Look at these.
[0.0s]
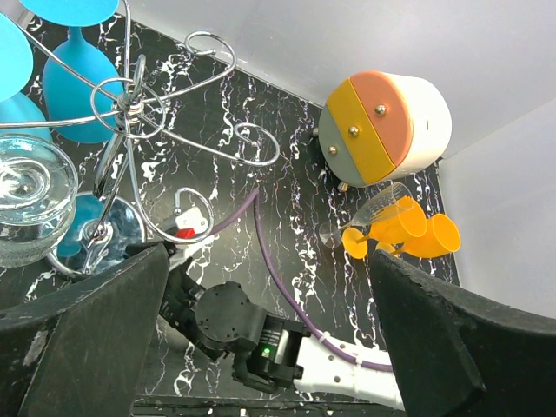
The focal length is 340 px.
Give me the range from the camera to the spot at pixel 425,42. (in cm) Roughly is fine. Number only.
79

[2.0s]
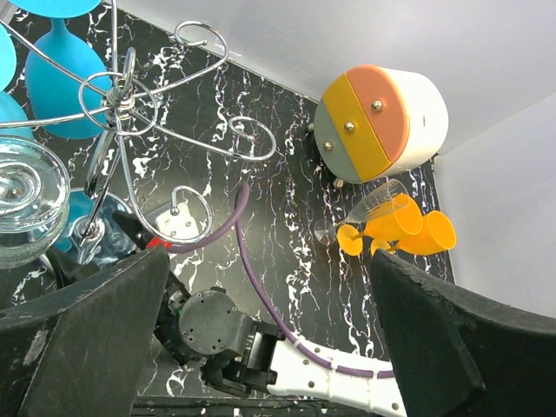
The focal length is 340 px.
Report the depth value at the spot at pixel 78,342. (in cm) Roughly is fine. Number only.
8

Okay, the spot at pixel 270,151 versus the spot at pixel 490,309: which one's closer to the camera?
spot at pixel 490,309

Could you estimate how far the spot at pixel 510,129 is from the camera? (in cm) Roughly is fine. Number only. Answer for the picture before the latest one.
97

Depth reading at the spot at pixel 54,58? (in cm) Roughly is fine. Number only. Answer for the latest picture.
30

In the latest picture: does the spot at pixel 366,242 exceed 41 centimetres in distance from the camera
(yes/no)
Yes.

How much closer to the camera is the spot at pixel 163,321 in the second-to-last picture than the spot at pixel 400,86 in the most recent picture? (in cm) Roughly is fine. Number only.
12

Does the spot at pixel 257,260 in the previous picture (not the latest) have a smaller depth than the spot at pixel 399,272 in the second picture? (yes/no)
No.

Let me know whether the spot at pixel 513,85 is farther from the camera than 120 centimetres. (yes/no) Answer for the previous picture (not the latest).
No.

